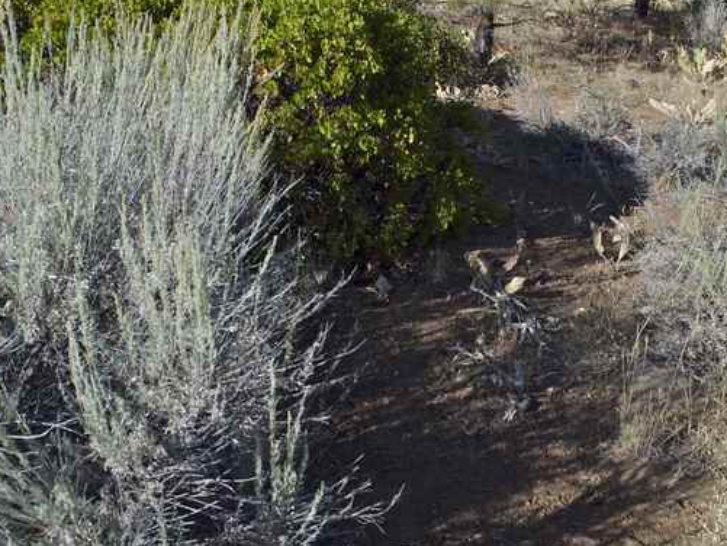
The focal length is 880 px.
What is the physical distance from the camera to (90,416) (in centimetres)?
219

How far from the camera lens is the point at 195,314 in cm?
241

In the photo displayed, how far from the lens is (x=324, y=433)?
3201 millimetres

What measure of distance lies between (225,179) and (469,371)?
4.05 feet

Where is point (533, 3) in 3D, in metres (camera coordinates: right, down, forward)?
(2.18, -3.44, 11.31)

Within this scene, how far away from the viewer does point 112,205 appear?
3111 mm

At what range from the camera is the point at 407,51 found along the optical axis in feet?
15.1

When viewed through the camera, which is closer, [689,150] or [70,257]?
[70,257]

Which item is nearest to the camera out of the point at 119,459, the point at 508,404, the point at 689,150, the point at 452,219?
the point at 119,459

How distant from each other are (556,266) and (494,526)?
1.91 meters

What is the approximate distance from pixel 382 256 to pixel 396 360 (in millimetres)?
744

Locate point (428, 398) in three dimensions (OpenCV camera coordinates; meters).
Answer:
(0.26, 0.50, 3.44)

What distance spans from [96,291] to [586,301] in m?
2.34

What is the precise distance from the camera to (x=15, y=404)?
2318 mm

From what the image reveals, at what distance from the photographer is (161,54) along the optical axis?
12.2ft

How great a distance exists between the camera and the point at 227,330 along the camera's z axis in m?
2.62

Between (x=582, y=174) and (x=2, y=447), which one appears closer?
(x=2, y=447)

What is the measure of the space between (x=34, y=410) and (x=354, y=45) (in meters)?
2.31

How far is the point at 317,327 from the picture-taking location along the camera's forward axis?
385cm

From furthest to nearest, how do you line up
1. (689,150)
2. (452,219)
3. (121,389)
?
(689,150) > (452,219) > (121,389)

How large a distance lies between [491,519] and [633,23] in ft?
28.8

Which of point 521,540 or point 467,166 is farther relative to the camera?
point 467,166

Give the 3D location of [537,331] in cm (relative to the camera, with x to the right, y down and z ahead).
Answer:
(77, 26, 386)
